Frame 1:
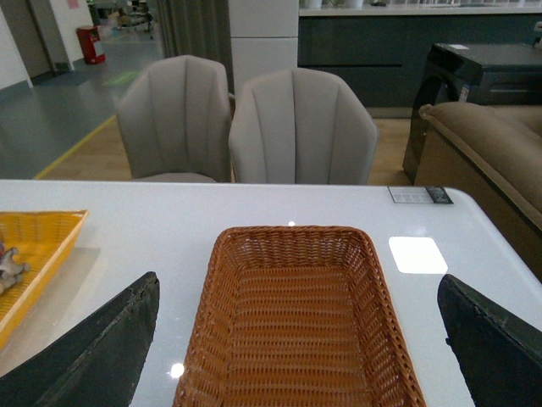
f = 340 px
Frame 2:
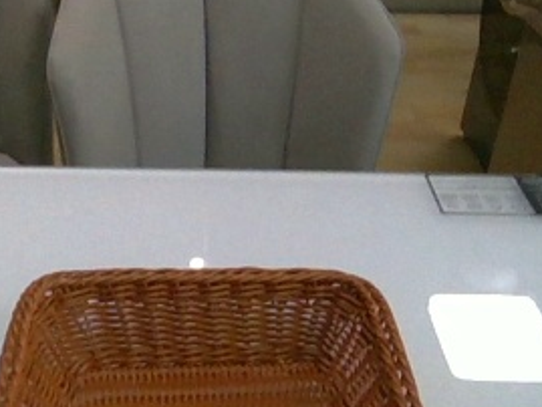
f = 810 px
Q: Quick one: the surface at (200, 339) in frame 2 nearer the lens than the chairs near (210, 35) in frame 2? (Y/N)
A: Y
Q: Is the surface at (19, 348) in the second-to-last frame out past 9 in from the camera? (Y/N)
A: Y
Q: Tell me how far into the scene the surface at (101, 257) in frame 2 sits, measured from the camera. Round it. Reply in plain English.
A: Somewhere near 26 in.
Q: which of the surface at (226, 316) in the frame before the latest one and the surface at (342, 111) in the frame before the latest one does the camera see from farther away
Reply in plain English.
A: The surface at (342, 111) in the frame before the latest one, I'd say.
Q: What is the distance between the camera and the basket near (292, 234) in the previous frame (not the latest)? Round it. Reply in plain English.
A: I'd say 21 in.
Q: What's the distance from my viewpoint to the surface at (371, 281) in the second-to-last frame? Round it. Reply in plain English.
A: Around 18 in.
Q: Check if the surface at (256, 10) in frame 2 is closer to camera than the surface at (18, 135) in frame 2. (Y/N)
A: Y
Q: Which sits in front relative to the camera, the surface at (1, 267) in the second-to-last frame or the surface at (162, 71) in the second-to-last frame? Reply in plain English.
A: The surface at (1, 267) in the second-to-last frame sits closer.
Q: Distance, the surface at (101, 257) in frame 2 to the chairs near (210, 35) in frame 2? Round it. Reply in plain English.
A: It comes to 20 in.
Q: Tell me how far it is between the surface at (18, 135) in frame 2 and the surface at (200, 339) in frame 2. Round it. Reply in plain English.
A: Roughly 35 in.
